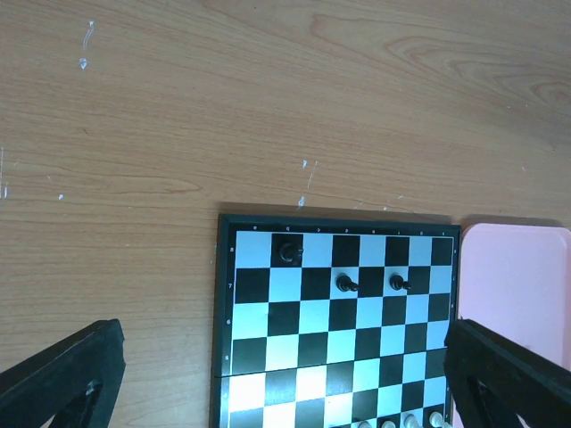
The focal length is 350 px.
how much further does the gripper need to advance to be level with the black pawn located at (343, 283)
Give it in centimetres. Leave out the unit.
21.1

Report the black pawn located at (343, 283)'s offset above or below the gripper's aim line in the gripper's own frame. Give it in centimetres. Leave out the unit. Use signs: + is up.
-13.2

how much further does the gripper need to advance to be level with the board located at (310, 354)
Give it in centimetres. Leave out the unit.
17.5

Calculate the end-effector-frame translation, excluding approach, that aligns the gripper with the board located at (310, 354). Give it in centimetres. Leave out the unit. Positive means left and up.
-2.5, -18.9

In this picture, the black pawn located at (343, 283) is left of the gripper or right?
right

